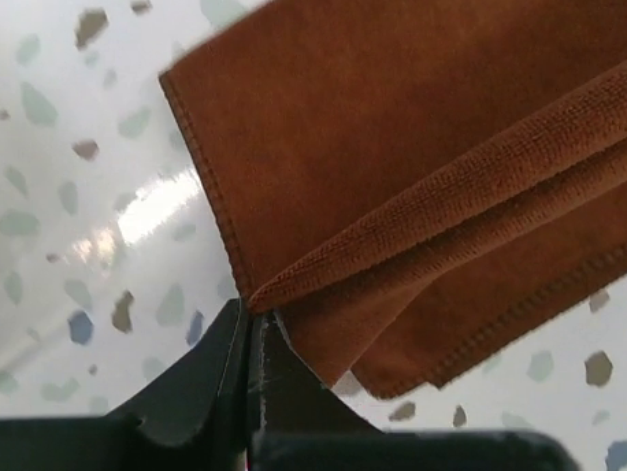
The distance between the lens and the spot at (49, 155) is 9.0 in.
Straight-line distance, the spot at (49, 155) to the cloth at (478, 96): 7.1 in.
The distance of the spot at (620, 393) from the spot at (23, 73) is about 11.7 in.
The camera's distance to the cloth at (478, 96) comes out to 8.1 in.
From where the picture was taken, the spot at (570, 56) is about 7.9 in away.
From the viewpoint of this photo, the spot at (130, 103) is 8.9 in away.
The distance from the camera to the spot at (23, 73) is 8.8 in.
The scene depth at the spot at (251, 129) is 8.0 in.
